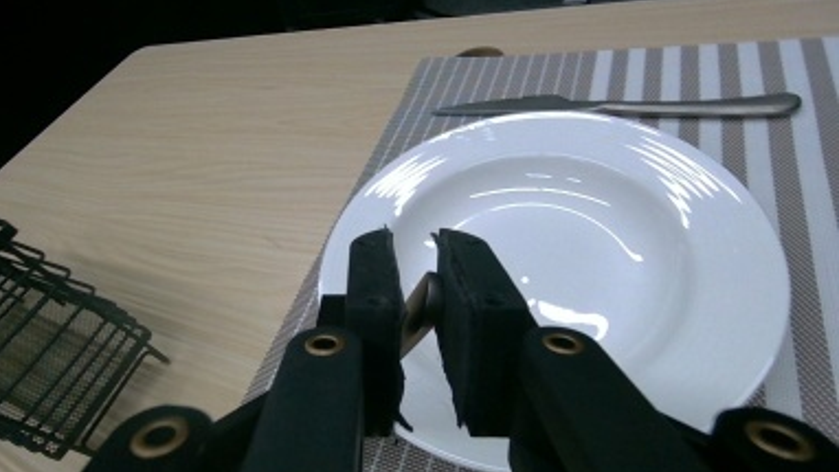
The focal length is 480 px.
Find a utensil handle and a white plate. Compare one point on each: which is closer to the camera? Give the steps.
Utensil handle: pixel (776, 104), depth ≈ 28.3 cm
White plate: pixel (627, 231), depth ≈ 25.6 cm
Depths: 25.6 < 28.3
Closer to the camera: white plate
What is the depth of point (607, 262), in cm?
25.4
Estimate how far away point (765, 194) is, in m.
0.256
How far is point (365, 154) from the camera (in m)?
0.383
